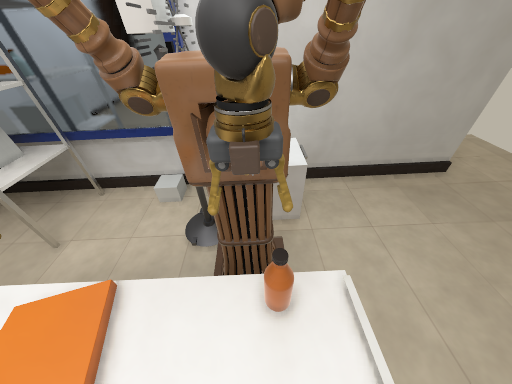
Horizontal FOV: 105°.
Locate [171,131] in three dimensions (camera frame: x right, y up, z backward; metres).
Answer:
(-0.746, 0.534, -1.742)

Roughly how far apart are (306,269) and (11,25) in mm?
2532

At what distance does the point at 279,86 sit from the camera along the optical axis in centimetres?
46.0

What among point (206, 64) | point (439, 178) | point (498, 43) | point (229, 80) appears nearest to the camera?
point (229, 80)

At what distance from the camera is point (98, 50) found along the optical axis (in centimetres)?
40.7

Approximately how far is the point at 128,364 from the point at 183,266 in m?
1.039

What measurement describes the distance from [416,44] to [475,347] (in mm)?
1948

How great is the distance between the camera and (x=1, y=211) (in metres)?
1.960

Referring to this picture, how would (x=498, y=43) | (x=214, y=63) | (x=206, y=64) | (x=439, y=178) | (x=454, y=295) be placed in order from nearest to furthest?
(x=214, y=63), (x=206, y=64), (x=454, y=295), (x=498, y=43), (x=439, y=178)

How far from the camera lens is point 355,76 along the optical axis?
1.592 meters

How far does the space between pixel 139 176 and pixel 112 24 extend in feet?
4.232

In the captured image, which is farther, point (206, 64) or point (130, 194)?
point (130, 194)

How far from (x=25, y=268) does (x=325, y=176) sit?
2669 mm

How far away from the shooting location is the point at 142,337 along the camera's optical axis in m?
0.461

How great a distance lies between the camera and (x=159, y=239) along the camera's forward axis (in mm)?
1614

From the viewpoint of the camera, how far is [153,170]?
6.904 feet

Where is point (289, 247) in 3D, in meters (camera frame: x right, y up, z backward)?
(0.256, -0.424, -1.506)

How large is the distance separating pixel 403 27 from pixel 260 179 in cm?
171.5

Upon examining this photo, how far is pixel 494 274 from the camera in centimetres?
128.6

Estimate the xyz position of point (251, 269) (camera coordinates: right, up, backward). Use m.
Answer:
(-0.023, -0.401, -1.020)

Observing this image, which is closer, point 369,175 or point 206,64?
point 206,64

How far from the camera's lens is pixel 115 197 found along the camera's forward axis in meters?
2.058

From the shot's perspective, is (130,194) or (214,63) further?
(130,194)
